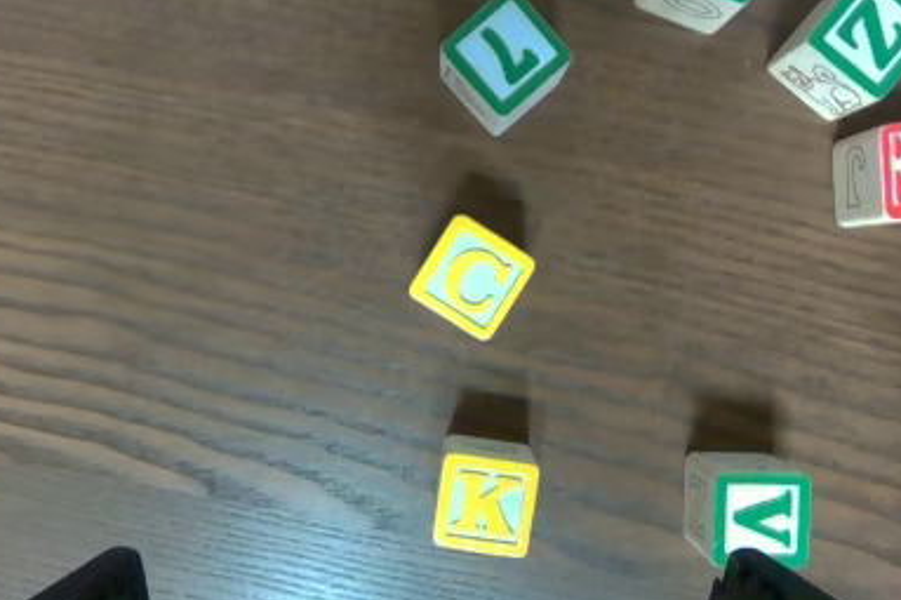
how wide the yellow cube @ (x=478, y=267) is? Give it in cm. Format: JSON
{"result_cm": 3.0}
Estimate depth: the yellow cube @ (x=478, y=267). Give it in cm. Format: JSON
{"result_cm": 23.6}
